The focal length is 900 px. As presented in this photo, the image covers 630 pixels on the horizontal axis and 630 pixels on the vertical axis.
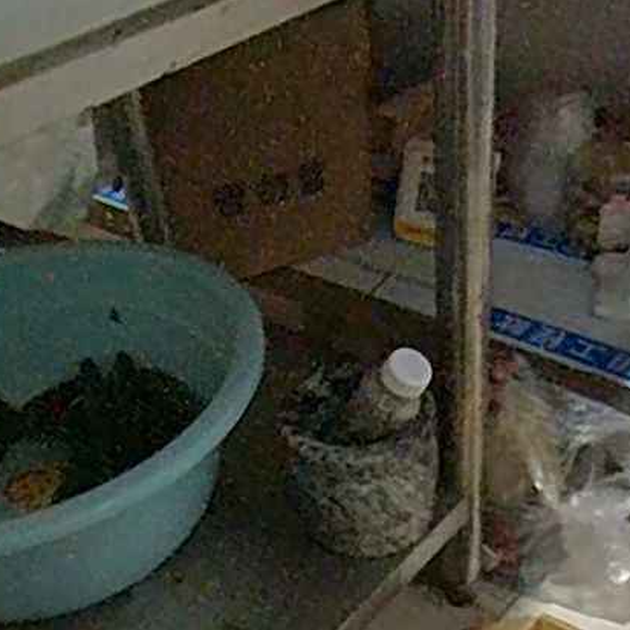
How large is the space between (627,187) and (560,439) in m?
0.481

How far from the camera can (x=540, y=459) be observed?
0.929m

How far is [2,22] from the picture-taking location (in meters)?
0.316

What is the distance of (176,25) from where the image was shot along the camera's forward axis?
0.385 m

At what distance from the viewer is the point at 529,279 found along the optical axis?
4.094ft

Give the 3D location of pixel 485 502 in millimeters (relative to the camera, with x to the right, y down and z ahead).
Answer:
(178, 198, 962)

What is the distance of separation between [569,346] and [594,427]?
0.704 feet

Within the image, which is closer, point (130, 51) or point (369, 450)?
point (130, 51)

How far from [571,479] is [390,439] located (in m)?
0.232

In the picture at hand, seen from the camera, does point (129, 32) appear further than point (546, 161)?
No

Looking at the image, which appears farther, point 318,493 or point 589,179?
point 589,179

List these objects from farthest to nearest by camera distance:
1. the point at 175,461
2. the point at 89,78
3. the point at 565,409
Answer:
the point at 565,409
the point at 175,461
the point at 89,78

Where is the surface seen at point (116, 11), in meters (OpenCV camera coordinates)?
(-0.078, -0.119, 0.353)

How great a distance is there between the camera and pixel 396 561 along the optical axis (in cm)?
85.7

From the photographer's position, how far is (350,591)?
824mm

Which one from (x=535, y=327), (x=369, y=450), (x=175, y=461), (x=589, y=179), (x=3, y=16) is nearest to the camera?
(x=3, y=16)

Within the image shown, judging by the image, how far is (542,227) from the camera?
128.3cm

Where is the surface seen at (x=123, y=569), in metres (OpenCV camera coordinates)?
(-0.176, 0.234, 0.806)

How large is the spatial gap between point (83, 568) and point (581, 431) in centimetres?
50.3

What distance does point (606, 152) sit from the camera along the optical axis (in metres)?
1.308

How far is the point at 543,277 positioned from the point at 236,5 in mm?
897

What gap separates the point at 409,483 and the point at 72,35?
58.6 cm

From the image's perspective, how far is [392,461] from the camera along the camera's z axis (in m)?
0.812
